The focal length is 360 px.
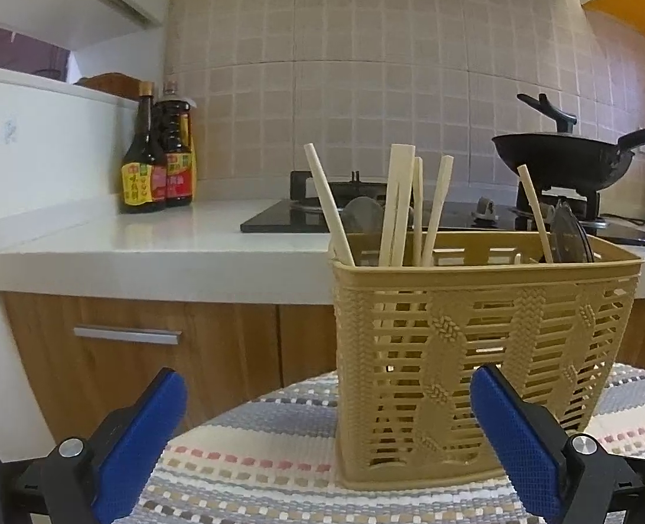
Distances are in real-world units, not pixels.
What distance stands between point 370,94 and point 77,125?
65.7cm

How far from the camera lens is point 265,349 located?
353 mm

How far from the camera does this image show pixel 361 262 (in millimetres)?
194

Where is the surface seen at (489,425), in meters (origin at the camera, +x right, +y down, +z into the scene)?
(0.049, 0.048, 0.091)

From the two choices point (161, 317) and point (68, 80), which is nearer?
point (161, 317)

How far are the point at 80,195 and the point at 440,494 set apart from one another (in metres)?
0.68

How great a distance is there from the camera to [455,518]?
0.522 ft

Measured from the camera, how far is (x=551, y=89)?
78.7 centimetres

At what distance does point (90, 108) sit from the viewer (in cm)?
53.6

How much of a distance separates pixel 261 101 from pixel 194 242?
610 millimetres

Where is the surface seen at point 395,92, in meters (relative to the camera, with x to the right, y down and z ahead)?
(0.178, -0.419, 0.817)

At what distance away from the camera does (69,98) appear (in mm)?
468

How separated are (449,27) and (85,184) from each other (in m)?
0.92

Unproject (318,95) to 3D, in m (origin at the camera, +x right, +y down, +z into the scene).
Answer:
(-0.011, -0.409, 0.825)

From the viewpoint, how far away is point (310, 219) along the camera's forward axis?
0.46m

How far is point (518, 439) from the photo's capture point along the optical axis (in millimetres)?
74

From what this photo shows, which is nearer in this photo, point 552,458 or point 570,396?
point 552,458

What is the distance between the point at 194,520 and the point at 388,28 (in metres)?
0.99

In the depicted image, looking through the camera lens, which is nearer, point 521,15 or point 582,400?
point 582,400

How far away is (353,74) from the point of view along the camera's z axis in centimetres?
80.8

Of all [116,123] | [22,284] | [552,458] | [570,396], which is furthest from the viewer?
[116,123]

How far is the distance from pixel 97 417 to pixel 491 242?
0.50 m

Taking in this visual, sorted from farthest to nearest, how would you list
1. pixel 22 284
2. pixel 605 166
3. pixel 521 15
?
pixel 521 15 → pixel 605 166 → pixel 22 284
